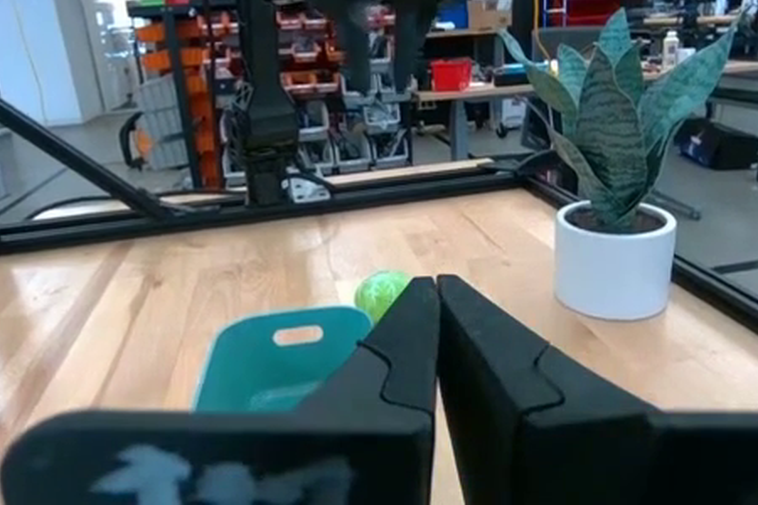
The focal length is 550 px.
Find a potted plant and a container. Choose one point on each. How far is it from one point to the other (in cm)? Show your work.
Potted plant: at (622, 115), depth ≈ 38.2 cm
Container: at (266, 371), depth ≈ 37.5 cm
Difference in the image plane ≈ 30.5 cm
Depth difference = 38.2 − 37.5 = 0.7 cm
Straight-line distance = √(difference in the image plane² + depth difference²) = √(30.5² + 0.7²) = 30.5 cm
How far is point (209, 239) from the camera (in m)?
0.676
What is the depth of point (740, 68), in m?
2.825
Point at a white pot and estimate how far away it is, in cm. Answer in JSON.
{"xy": [610, 276], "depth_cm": 43.5}
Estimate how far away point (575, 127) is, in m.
0.417
